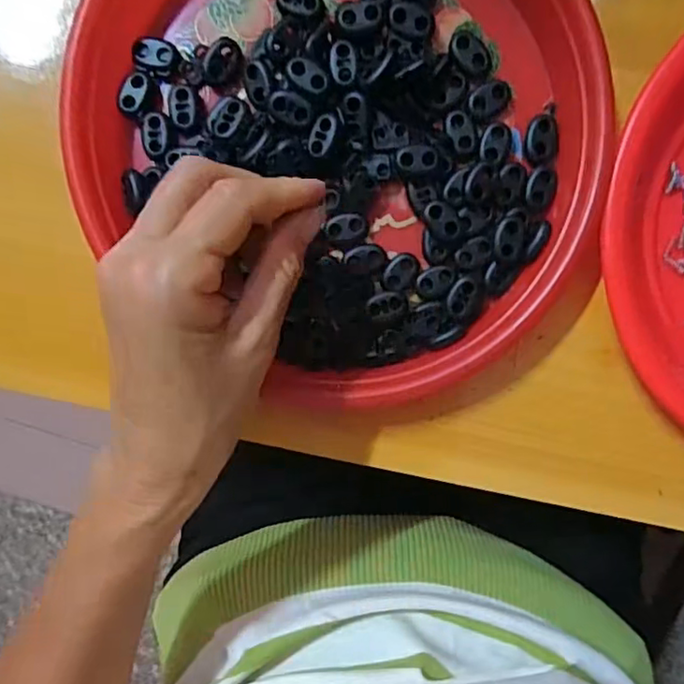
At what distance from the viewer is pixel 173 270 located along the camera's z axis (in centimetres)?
20.7

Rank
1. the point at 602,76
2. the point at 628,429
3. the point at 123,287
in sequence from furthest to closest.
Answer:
1. the point at 628,429
2. the point at 602,76
3. the point at 123,287

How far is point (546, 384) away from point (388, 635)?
15.4 centimetres

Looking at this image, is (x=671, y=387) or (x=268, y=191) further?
(x=671, y=387)

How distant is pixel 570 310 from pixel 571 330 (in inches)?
0.42

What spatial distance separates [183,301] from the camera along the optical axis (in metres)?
0.210

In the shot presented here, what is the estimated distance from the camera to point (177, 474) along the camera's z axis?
8.87 inches

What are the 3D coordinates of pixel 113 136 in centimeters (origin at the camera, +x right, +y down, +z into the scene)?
(-10.4, -9.3, 29.7)

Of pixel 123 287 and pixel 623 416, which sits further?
pixel 623 416

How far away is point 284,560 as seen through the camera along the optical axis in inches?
15.01

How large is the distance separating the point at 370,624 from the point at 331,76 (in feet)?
0.885

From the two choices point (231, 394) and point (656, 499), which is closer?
point (231, 394)

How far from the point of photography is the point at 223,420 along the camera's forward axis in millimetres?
228

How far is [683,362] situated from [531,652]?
0.559 ft

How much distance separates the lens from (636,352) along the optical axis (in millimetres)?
290

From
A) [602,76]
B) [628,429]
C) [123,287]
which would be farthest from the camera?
[628,429]

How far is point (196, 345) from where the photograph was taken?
215 mm

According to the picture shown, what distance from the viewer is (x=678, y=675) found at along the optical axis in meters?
0.733

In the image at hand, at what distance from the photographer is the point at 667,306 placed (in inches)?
11.81

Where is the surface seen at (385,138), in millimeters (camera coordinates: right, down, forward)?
(21, -94, 297)

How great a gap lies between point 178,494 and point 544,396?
18.8 cm

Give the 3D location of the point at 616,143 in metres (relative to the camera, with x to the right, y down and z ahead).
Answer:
(0.125, -0.089, 0.279)

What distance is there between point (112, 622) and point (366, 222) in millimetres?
212
